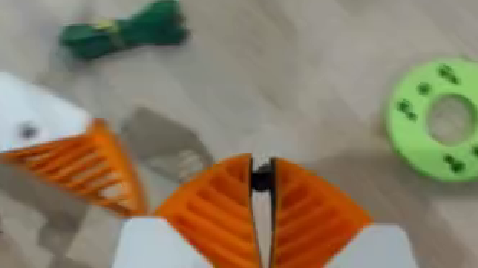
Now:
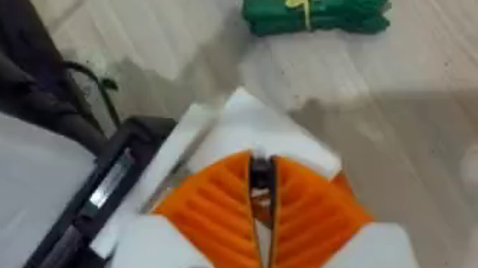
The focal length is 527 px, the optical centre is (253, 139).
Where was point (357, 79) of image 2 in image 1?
[172, 83]
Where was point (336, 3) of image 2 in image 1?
[138, 22]
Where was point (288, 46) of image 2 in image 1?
[111, 65]
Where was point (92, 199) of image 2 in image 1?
out of view
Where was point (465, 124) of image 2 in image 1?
[265, 104]
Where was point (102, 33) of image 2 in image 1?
out of view
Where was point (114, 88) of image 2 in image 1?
out of view
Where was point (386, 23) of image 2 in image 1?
[186, 33]
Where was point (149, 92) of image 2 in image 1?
out of view
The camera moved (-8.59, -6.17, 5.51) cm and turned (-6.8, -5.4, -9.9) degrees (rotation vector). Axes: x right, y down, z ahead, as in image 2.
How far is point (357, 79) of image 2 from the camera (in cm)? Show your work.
Match in image 1: (172, 83)
Lens distortion: small
Without the rotation = (172, 83) rotated by (6.8, 5.4, 9.9) degrees = (237, 11)
Parallax in x = 237 - 357 = -120 px
Pixels from centre = 237 - 253 = -16 px
Depth = (focal length * move right - pixels from centre * move ahead) / parallax = (527 * (-8.59) - (-16) * 5.51) / (-120) = (-4526.93 - (-88.16)) / (-120) = -4438.77 / (-120) = 37.0 cm
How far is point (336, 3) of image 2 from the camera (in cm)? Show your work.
Match in image 1: (138, 22)
Lens distortion: small
Without the rotation = (138, 22) rotated by (6.8, 5.4, 9.9) degrees = (213, -58)
Parallax in x = 213 - 336 = -123 px
Pixels from centre = 213 - 253 = -40 px
Depth = (focal length * move right - pixels from centre * move ahead) / parallax = (527 * (-8.59) - (-40) * 5.51) / (-123) = (-4526.93 - (-220.4)) / (-123) = -4306.53 / (-123) = 35.0 cm
